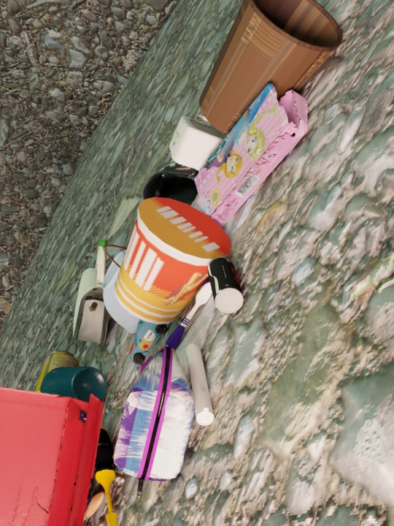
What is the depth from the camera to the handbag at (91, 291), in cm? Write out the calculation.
Opposite edges: (101, 240), (95, 343)
Real size across the line of sight ≈ 18.5 cm
Size in the image = sqrt((101 - 95)^2 + (343 - 240)^2) = 103 px
Focal length ≈ 670 px
Distance = focal length * real size / size in the image = 670 * 18.5 / 103 = 120.3 cm
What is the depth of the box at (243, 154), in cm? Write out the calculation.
Opposite edges: (298, 94), (204, 213)
Real size across the line of sight ≈ 19.6 cm
Size in the image = sqrt((298 - 204)^2 + (213 - 94)^2) = 152 px
Distance = focal length * real size / size in the image = 670 * 19.6 / 152 = 86.4 cm
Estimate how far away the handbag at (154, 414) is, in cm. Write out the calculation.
Opposite edges: (172, 349), (141, 480)
Real size across the line of sight ≈ 14.7 cm
Size in the image = sqrt((172 - 141)^2 + (480 - 349)^2) = 135 px
Distance = focal length * real size / size in the image = 670 * 14.7 / 135 = 73.0 cm
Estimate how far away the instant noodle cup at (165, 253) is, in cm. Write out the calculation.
Opposite edges: (190, 205), (152, 323)
Real size across the line of sight ≈ 15.8 cm
Size in the image = sqrt((190 - 152)^2 + (323 - 205)^2) = 124 px
Distance = focal length * real size / size in the image = 670 * 15.8 / 124 = 85.4 cm
